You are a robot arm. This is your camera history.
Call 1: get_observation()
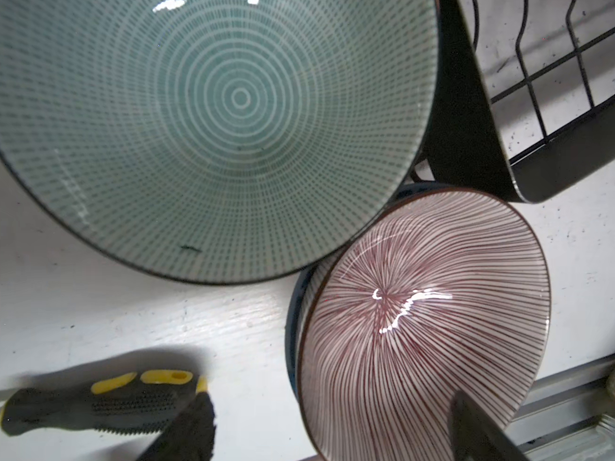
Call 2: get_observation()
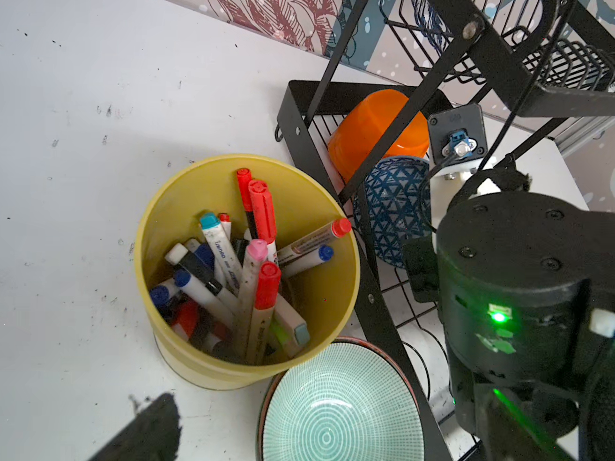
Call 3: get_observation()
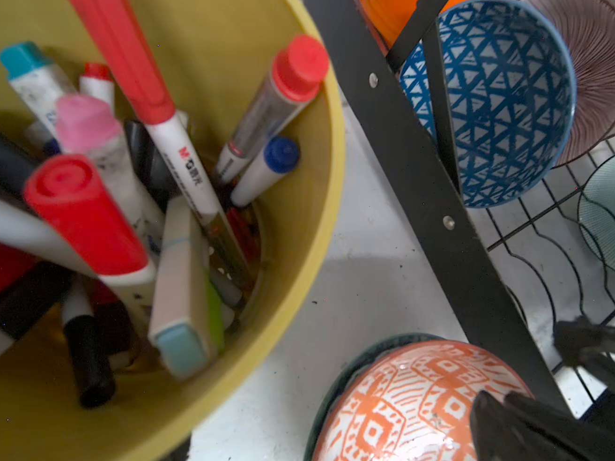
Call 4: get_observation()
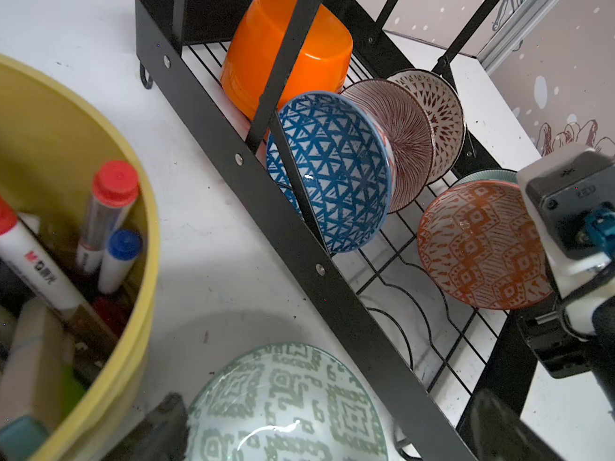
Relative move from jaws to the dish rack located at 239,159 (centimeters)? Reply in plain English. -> Head 6.1 centimeters to the left, 2.6 centimeters up and 16.2 centimeters forward.
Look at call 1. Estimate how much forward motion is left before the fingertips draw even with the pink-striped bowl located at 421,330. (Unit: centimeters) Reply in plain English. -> About 6.4 centimeters.
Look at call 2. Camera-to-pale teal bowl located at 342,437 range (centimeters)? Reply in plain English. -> Maybe 24.6 centimeters.
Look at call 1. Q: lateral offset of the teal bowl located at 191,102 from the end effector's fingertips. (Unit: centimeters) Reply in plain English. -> 4.9 centimeters to the left or so.
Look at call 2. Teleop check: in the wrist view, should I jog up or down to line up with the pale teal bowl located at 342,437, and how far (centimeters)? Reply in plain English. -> Should be 16.0 centimeters down.
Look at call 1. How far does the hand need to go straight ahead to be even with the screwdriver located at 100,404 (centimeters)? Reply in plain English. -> 3.3 centimeters from the fingertips.
